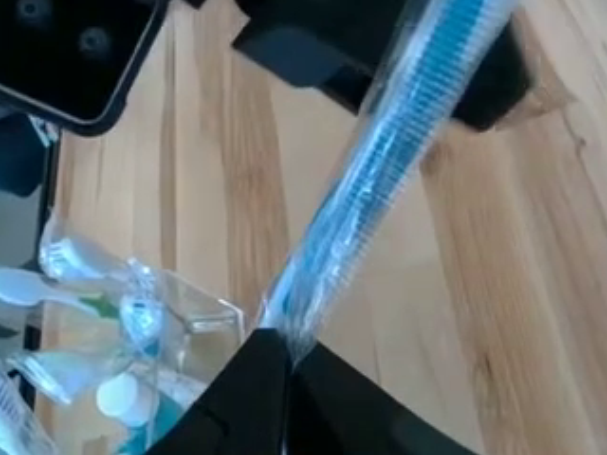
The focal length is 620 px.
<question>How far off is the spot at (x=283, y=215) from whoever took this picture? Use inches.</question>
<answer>Looks like 15.7 inches.</answer>
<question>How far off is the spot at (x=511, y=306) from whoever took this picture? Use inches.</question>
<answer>Looks like 12.1 inches.</answer>
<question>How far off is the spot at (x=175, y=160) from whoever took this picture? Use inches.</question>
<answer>Looks like 18.7 inches.</answer>
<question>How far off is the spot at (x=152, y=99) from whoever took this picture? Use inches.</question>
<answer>Looks like 20.4 inches.</answer>
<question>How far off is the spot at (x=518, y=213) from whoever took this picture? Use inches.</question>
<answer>Looks like 12.8 inches.</answer>
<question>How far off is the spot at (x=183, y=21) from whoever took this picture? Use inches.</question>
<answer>Looks like 21.4 inches.</answer>
